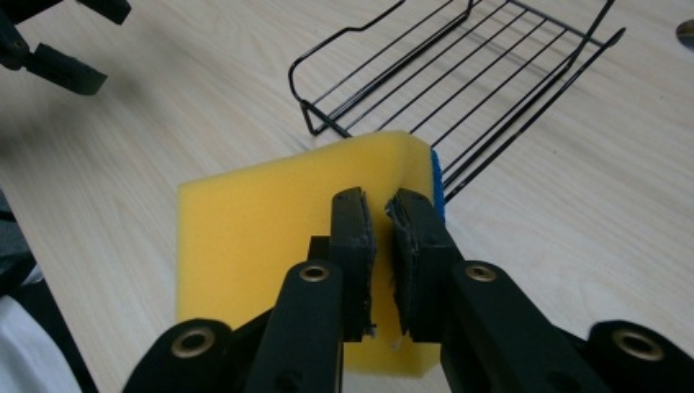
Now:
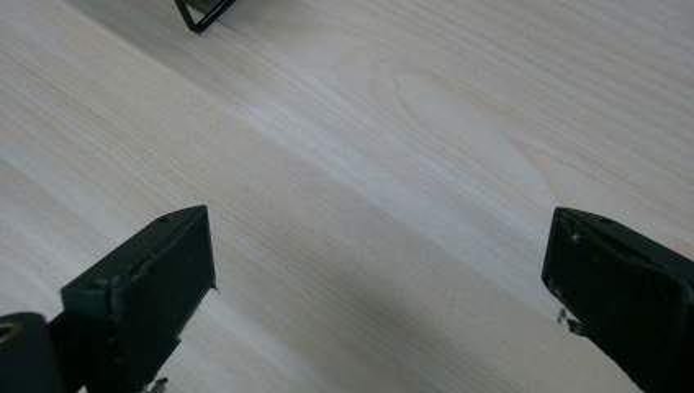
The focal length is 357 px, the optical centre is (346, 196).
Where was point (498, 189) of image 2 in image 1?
out of view
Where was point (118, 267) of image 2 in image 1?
on the gripper
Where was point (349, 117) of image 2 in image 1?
hidden
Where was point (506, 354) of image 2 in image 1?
out of view
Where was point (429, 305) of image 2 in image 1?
out of view
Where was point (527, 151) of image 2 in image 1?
out of view
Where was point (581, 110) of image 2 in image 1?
out of view
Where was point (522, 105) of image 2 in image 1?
out of view
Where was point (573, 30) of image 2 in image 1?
out of view
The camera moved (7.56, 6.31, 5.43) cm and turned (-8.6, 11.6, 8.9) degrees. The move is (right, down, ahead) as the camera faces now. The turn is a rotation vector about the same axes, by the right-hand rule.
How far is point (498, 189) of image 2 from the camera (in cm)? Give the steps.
In image 1: out of view, so can't triangulate
Estimated depth: about 17.1 cm
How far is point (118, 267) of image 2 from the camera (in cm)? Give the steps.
In image 1: it moves with the camera, so can't triangulate
Estimated depth: about 6.3 cm
